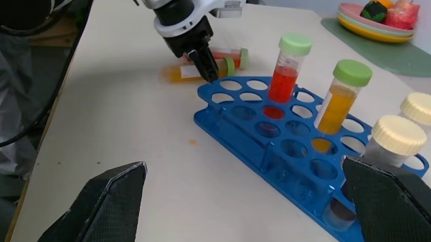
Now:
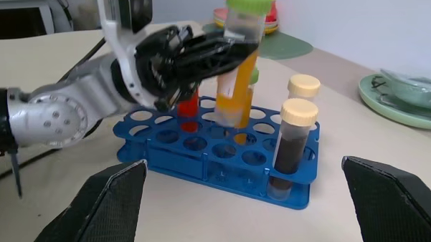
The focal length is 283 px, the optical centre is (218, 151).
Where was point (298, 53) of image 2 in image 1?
[427, 74]
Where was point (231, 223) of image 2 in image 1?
[271, 228]
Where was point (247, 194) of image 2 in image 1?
[301, 205]
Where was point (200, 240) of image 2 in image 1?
[232, 232]
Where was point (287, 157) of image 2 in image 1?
hidden
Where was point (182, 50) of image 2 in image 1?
moved
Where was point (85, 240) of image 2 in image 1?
on the gripper
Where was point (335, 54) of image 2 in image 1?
out of view
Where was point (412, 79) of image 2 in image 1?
out of view
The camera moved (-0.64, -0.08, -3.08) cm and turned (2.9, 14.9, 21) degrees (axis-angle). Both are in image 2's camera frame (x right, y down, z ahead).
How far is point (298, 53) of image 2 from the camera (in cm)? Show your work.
Same point in image 1: (427, 74)
Lens distortion: too large to triangulate
Estimated depth ≈ 72.0 cm
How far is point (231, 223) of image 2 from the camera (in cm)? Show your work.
Same point in image 1: (271, 228)
Lens distortion: small
Without the rotation = (271, 228) rotated by (-2.9, -14.9, -21) degrees = (225, 230)
Shift in y = 230 - 223 = 7 px, too small to triangulate
Estimated depth ≈ 29.6 cm
